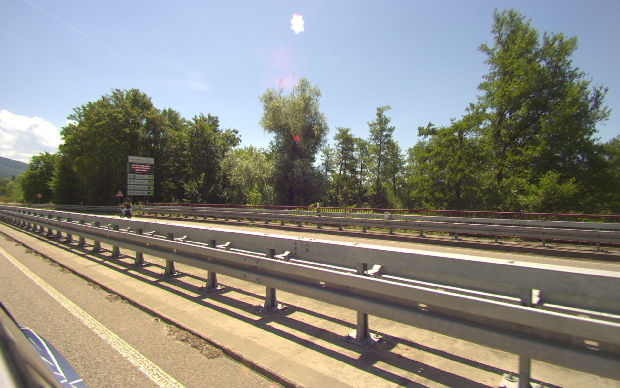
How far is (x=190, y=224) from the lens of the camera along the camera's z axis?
907 inches

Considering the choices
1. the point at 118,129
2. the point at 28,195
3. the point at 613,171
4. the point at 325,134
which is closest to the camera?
the point at 613,171

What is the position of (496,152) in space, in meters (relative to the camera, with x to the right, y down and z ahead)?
(15.95, -3.28, 26.88)

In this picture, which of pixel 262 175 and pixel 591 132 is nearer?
pixel 591 132

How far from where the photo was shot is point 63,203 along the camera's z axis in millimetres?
54657

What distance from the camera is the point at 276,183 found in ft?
113

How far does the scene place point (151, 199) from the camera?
1554 inches

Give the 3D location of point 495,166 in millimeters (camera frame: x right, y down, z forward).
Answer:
(15498, -2097, 26231)

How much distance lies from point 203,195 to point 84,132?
20761 mm

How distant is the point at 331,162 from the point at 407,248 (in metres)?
29.2

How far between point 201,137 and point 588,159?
3820cm

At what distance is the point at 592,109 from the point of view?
21.9 metres

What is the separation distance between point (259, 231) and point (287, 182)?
19181 mm

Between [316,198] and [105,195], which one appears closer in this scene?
[316,198]

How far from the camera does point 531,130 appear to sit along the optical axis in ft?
85.5

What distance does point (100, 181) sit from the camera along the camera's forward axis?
42431 mm

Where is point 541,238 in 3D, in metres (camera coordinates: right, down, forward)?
(7.46, 1.41, 10.18)

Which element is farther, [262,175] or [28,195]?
[28,195]

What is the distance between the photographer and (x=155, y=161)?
39833mm

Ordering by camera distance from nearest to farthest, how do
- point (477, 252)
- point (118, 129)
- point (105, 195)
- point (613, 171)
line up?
point (477, 252) → point (613, 171) → point (118, 129) → point (105, 195)

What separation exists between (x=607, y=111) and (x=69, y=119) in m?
58.6

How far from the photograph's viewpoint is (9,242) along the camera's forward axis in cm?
1124

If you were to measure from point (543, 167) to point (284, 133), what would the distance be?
25012 millimetres
